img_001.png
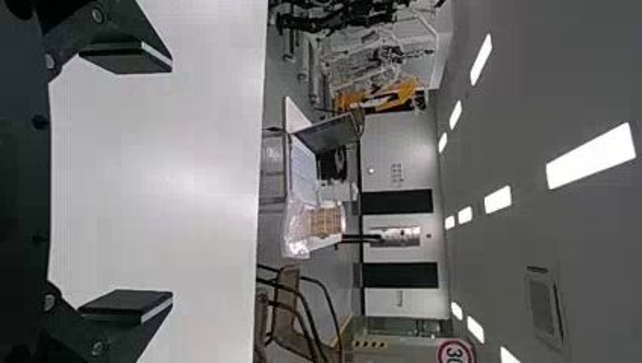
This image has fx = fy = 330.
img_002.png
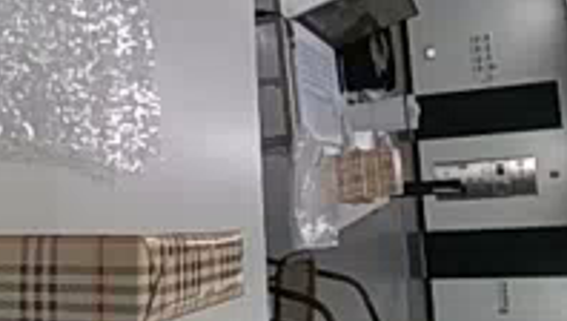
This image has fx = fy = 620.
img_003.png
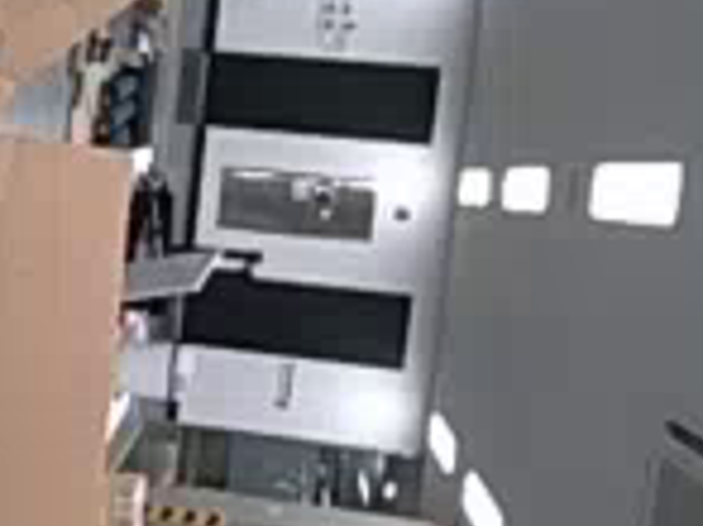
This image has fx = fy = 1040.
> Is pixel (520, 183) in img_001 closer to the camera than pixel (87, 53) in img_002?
No.
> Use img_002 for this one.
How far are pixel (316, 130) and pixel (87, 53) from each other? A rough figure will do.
~1.0 m.
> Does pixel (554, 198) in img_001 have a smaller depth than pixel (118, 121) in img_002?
No.
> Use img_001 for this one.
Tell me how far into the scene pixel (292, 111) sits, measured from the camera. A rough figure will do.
~1.3 m.
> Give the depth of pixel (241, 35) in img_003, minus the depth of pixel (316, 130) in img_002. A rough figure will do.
9.5 m.
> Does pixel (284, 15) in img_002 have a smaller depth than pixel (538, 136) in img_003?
Yes.
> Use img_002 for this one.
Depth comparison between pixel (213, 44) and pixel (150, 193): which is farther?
Pixel (213, 44).
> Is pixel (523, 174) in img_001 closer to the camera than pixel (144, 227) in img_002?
No.
